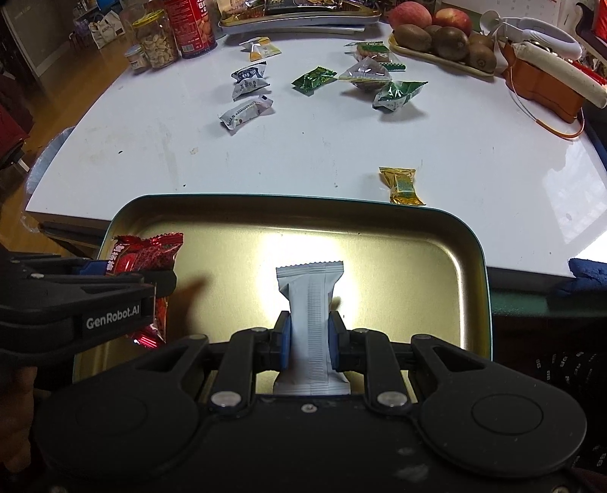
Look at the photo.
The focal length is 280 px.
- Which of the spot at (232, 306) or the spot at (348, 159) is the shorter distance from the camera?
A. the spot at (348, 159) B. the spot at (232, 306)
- B.
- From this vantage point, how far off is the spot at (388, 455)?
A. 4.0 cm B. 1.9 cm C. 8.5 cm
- A.
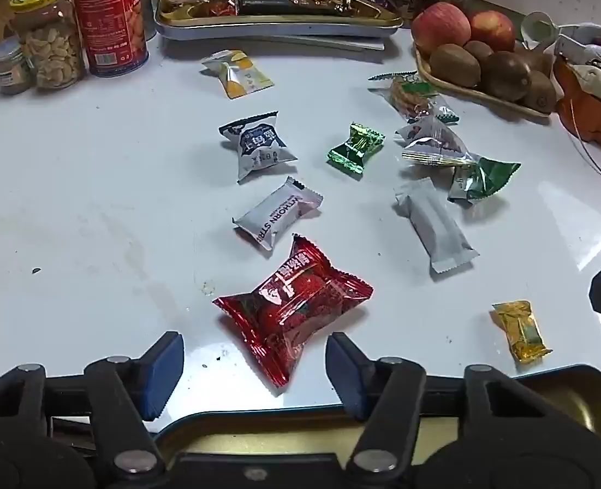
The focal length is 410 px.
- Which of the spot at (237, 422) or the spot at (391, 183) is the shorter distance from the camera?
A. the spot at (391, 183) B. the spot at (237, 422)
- B.
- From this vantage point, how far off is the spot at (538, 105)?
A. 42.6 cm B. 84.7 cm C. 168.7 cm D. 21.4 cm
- A.
